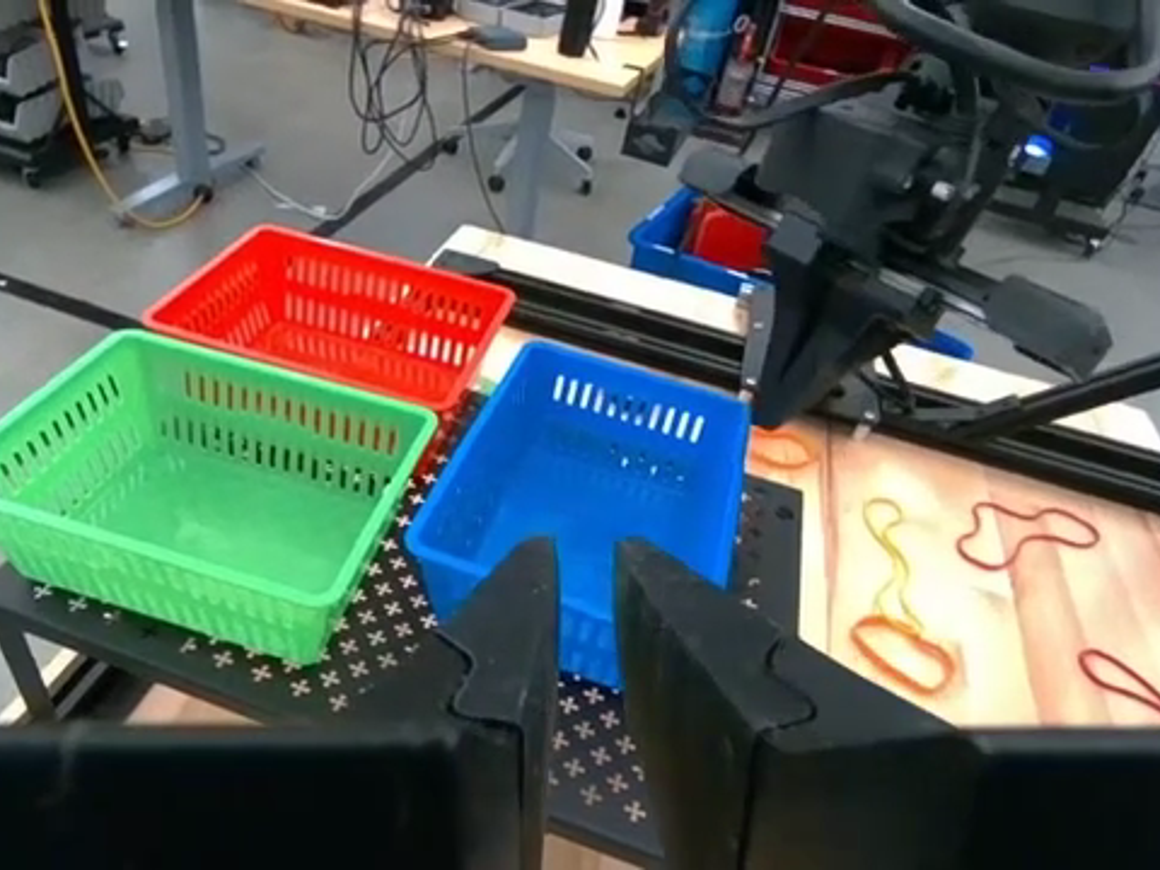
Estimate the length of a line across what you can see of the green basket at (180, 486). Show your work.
Physical size ≈ 11.6 cm
Opposite edges: (133, 610), (214, 351)
Size in the image = √((214 − 133)² + (610 − 351)²) = 271 px
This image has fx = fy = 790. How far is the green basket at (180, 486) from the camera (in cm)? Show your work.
Depth = focal length × physical size / size in the image = 790 × 11.6 / 271 = 33.8 cm
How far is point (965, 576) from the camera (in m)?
0.581
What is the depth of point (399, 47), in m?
1.790
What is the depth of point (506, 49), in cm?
175.0
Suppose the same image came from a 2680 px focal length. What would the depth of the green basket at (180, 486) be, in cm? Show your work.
Depth = focal length × physical size / size in the image = 2680 × 11.6 / 271 = 114.7 cm
